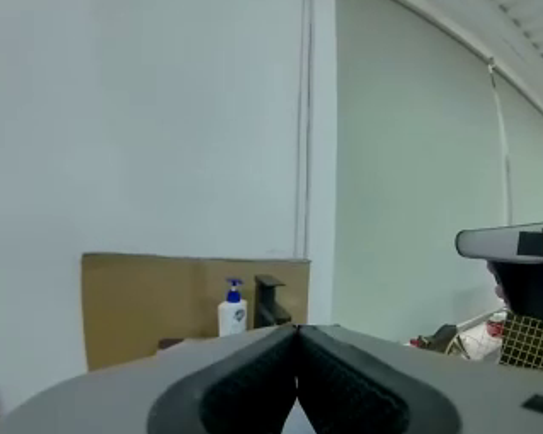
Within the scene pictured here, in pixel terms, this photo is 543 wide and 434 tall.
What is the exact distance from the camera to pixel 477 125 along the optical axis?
1.485 metres

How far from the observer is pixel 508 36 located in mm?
1472

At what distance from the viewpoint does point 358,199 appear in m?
1.105

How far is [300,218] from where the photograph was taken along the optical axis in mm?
813

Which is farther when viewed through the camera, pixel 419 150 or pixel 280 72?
pixel 419 150

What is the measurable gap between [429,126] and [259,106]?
110.6cm

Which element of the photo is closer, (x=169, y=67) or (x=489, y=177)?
(x=169, y=67)

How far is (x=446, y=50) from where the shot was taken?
1406 millimetres

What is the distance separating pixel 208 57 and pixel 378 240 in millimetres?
1034

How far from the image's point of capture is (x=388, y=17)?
1.225 m

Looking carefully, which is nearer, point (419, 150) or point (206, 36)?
point (206, 36)

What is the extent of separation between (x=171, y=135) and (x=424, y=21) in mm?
1899

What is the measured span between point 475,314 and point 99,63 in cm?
240.9

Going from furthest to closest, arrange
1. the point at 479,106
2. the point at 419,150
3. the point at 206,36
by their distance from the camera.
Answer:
1. the point at 479,106
2. the point at 419,150
3. the point at 206,36

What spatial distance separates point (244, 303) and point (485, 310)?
1.925 metres

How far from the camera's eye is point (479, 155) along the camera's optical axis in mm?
1471

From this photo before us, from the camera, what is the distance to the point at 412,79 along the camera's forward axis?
126.0 cm

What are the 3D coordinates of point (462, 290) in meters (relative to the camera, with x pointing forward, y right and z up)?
(1.381, 1.214, -0.494)

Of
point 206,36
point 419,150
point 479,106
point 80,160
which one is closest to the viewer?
point 80,160

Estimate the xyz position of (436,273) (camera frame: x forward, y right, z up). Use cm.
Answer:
(128.6, 93.3, -33.5)

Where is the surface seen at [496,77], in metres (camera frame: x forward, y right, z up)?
(1.661, 2.059, 1.277)

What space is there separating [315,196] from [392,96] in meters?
0.856

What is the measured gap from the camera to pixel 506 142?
1642mm
